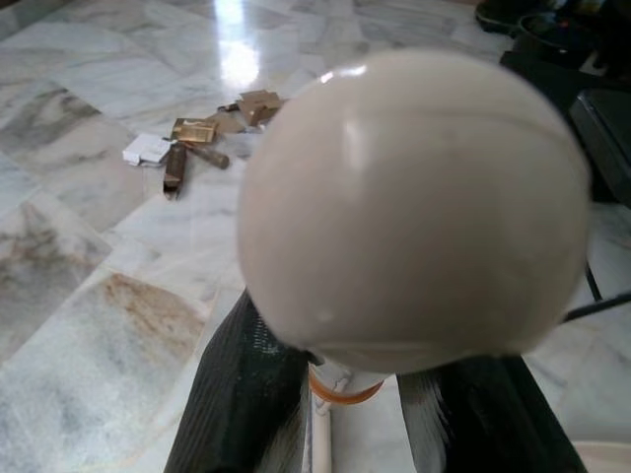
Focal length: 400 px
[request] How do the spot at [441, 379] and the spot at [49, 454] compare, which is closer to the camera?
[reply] spot at [441, 379]
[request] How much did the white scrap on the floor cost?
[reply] I can't tell from a photo.
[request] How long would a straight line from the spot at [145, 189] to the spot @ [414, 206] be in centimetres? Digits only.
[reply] 117.1
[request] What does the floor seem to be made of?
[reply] The floor seems to be made of polished marble or stone-look tiles.
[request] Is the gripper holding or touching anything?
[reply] It seems to be holding a glossy, rounded, cream-colored object between its dark fingers.
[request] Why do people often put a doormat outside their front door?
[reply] It lets people wipe dirt and water off their shoes before coming inside.
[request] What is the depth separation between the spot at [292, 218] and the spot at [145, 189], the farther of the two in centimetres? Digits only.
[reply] 104.5
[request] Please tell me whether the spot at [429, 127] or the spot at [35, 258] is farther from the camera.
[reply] spot at [35, 258]
